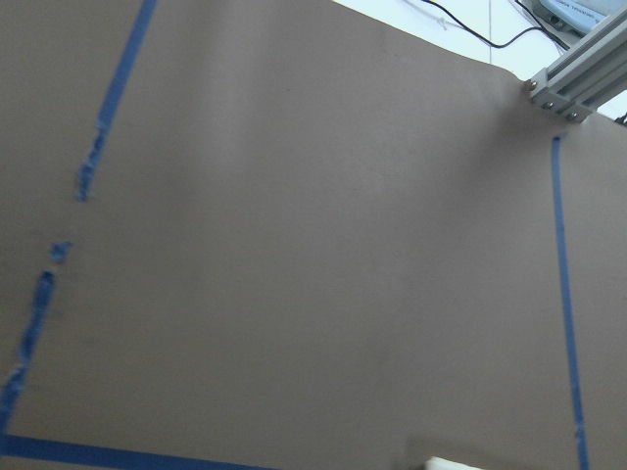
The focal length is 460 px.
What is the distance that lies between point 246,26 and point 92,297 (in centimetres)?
25.2

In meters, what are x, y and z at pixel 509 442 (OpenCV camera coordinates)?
(0.144, 0.150, 0.334)

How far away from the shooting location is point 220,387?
0.282 meters

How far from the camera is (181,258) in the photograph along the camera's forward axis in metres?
0.302

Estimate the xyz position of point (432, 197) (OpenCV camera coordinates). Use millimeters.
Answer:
(101, -35, 389)

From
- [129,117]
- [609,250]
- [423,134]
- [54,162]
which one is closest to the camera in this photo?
[54,162]

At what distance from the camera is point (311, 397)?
29.8 centimetres

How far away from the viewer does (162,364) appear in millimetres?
275

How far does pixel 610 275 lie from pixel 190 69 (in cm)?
41.8

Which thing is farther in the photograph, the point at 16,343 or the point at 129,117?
the point at 129,117

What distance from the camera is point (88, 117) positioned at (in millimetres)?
313

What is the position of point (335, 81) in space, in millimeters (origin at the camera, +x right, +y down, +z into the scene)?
(19, -136, 397)

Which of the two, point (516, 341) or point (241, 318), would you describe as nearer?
point (241, 318)

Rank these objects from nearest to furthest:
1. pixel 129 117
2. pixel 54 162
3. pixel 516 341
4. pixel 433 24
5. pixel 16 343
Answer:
pixel 16 343
pixel 54 162
pixel 129 117
pixel 516 341
pixel 433 24

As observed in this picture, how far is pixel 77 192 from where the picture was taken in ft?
0.963

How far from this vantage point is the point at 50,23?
32.7 cm

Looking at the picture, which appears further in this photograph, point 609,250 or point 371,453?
point 609,250

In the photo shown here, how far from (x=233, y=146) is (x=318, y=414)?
0.200m

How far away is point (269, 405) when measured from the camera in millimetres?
288

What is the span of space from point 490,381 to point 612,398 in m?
0.124

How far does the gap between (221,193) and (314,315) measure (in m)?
0.110

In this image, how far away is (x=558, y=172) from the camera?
45.3 cm

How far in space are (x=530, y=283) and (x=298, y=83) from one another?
26.2 cm
